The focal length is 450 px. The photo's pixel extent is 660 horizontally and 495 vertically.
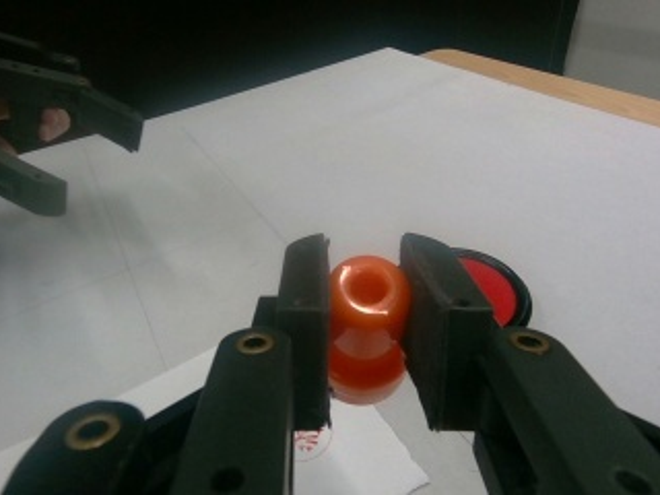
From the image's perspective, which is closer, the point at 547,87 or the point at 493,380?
the point at 493,380

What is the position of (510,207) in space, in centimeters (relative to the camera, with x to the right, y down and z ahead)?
(11.5, -2.6, 28.8)

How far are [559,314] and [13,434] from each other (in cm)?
25.7

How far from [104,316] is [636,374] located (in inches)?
10.33

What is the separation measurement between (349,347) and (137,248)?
243 millimetres

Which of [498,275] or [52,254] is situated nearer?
[498,275]

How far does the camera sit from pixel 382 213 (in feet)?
0.978

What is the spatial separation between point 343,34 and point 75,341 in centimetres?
65.8

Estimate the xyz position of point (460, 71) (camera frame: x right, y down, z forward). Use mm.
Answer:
(143, -193, 489)

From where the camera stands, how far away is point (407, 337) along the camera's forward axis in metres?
0.089

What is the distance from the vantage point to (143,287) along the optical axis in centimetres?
26.5

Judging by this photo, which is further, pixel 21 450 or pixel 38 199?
pixel 38 199

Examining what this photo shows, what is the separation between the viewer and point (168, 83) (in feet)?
1.949

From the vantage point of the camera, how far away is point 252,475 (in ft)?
0.151

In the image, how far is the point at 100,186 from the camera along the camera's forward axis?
0.369m

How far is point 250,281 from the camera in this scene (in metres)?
0.259

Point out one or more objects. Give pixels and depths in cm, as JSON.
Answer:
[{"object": "orange stamp", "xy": [364, 320], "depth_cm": 8.7}]

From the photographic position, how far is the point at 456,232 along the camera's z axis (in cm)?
27.4
